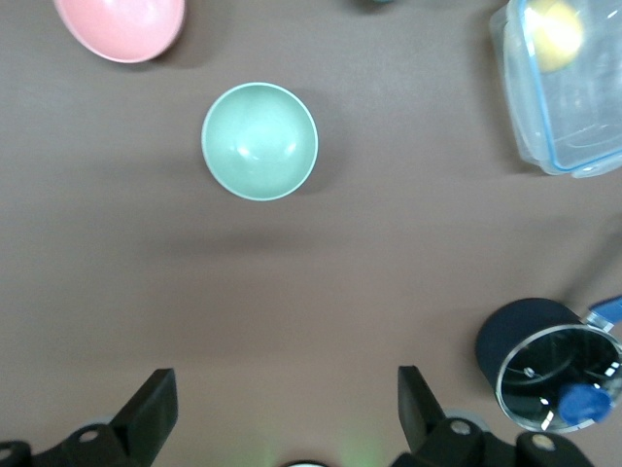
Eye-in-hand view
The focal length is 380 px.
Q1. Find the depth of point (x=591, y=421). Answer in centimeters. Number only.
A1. 47.2

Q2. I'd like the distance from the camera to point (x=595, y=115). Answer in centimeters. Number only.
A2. 44.5

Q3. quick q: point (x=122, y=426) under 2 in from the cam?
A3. Nope.

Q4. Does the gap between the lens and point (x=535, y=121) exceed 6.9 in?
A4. Yep.

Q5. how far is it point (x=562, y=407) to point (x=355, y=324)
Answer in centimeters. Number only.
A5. 28.2

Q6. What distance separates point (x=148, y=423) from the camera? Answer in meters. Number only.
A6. 0.124

